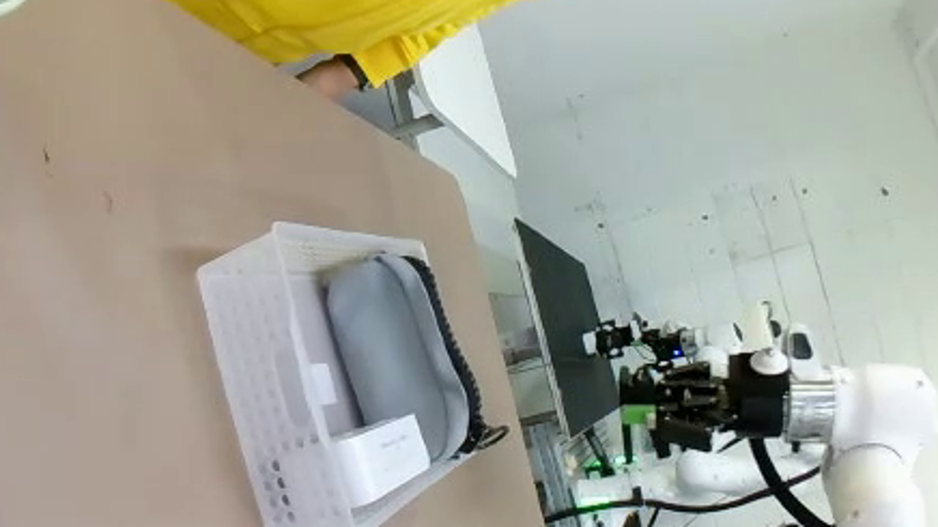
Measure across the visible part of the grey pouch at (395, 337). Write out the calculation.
Physical size ~ 18.4 cm
Opposite edges: (366, 260), (441, 459)
Size in pixels = sqrt((441 - 366)**2 + (459 - 260)**2) = 213 px
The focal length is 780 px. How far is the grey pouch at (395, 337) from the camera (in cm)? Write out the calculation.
Depth = focal length * physical size / size in pixels = 780 * 18.4 / 213 = 67.4 cm
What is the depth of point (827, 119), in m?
3.311
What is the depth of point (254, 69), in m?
0.664
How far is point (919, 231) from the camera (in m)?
3.156
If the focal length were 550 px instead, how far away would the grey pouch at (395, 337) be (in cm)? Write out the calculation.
Depth = focal length * physical size / size in pixels = 550 * 18.4 / 213 = 47.5 cm
